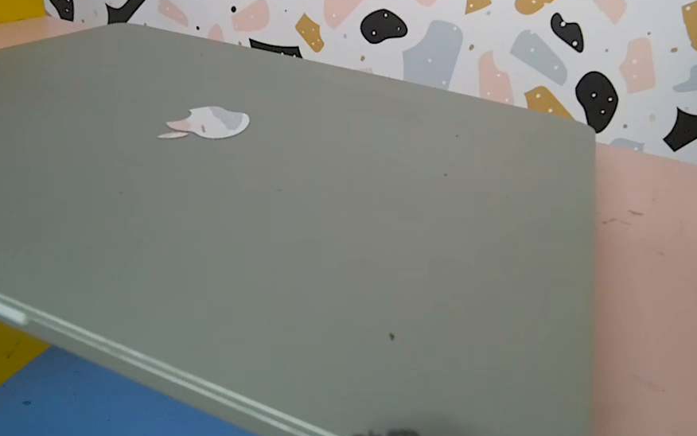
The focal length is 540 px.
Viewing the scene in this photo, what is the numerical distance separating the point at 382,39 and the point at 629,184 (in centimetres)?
22.8

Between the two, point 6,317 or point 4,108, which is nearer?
point 6,317

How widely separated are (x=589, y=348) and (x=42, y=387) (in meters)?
0.47

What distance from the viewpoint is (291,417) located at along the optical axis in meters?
0.11

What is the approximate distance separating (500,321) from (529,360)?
1.3 centimetres

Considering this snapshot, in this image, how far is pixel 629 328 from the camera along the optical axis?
153 mm

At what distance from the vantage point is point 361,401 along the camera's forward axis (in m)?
0.11

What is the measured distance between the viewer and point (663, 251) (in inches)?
7.39

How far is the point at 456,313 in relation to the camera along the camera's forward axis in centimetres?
13.6

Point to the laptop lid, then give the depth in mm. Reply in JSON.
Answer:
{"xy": [212, 213], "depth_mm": 168}

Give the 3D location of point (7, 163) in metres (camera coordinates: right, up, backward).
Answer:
(-0.114, 0.018, -0.188)

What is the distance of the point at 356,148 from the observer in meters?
0.21

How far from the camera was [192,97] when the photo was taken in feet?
0.82

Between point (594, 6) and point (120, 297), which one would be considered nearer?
point (120, 297)

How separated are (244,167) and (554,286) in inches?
4.36

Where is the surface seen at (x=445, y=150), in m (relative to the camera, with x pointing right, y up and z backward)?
(0.041, 0.027, -0.217)

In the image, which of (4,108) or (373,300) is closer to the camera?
(373,300)

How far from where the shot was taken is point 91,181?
7.10 inches
